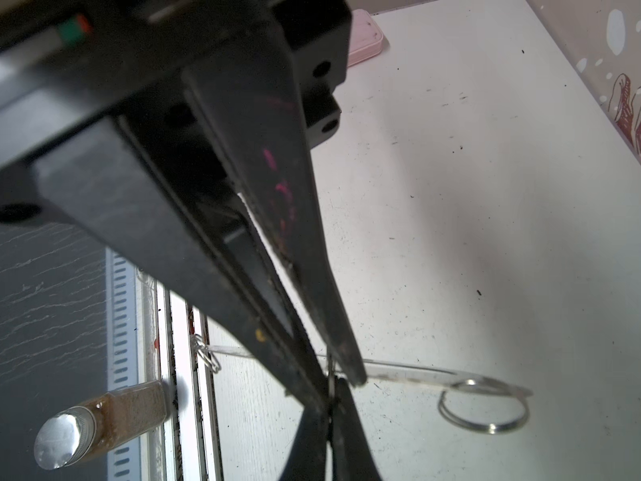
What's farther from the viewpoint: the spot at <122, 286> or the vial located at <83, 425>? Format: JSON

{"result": "spot at <122, 286>"}

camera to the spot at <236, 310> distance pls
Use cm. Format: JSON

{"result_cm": 6.4}

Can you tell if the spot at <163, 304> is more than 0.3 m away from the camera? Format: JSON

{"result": true}

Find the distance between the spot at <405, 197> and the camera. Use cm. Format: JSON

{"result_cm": 42.1}

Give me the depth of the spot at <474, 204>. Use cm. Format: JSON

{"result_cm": 41.0}

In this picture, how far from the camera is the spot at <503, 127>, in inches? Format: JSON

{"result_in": 17.6}

